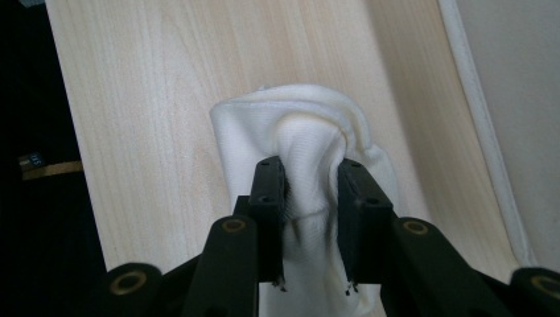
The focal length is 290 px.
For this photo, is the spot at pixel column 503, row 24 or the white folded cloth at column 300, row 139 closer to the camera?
white folded cloth at column 300, row 139

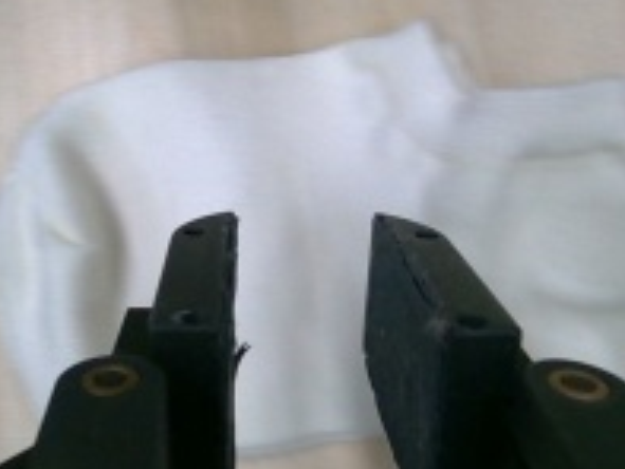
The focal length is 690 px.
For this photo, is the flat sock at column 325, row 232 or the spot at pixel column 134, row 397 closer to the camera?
spot at pixel column 134, row 397

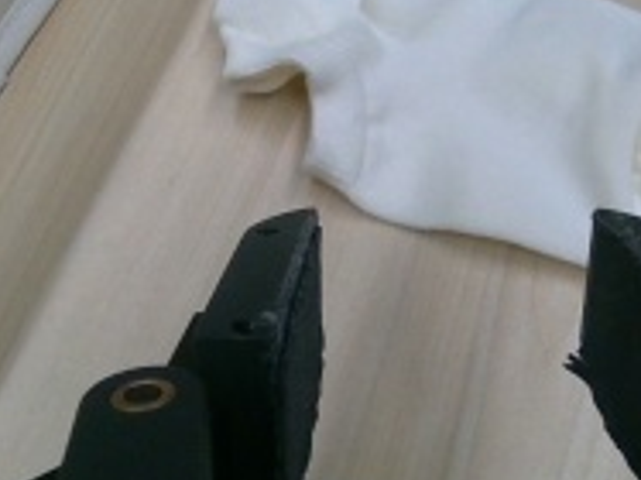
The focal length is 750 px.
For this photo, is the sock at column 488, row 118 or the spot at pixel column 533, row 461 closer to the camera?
spot at pixel column 533, row 461

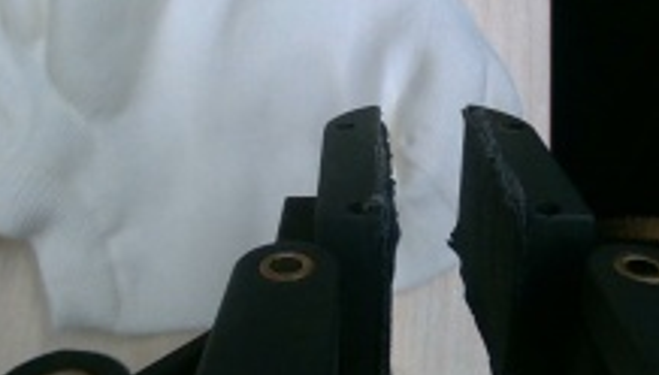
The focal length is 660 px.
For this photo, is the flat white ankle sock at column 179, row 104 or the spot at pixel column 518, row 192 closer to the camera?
spot at pixel column 518, row 192

